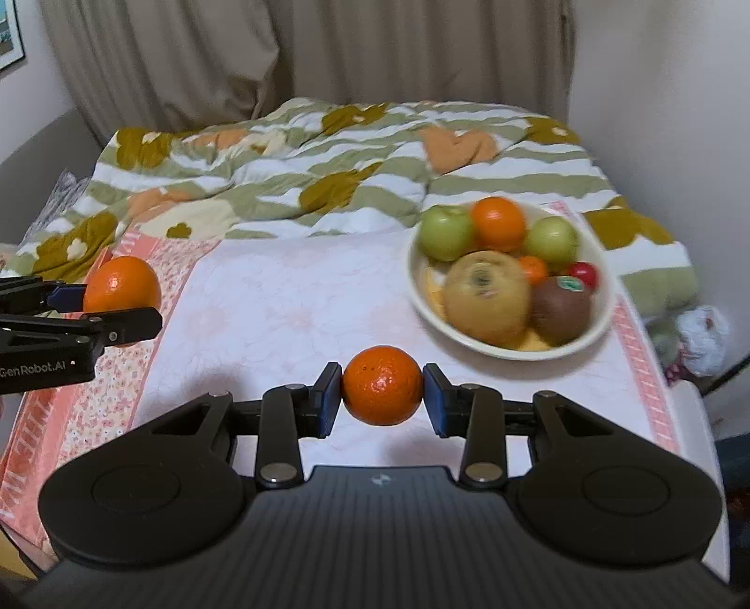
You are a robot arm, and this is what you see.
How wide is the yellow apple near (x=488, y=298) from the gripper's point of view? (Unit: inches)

2.7 in

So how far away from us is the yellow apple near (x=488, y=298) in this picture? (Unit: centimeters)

23.2 cm

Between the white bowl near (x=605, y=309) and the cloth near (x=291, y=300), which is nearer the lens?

the white bowl

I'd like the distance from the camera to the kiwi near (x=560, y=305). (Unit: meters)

0.244 m

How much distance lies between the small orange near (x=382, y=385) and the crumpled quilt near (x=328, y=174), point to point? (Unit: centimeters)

80.3 cm

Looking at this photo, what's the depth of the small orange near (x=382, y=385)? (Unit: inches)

4.9 in

